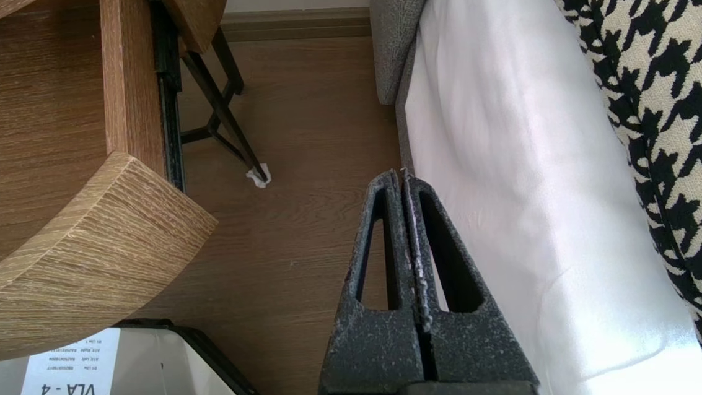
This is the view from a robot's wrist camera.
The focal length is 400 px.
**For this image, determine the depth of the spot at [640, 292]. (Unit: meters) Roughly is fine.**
Maybe 0.19m.

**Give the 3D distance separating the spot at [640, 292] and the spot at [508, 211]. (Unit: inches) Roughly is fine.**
Best guess: 3in.

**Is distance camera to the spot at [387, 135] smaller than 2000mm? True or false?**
true

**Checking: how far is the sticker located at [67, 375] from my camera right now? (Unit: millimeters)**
I'd estimate 468mm.

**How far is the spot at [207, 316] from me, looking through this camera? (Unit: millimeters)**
About 750mm from the camera.

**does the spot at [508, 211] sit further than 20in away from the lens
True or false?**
false

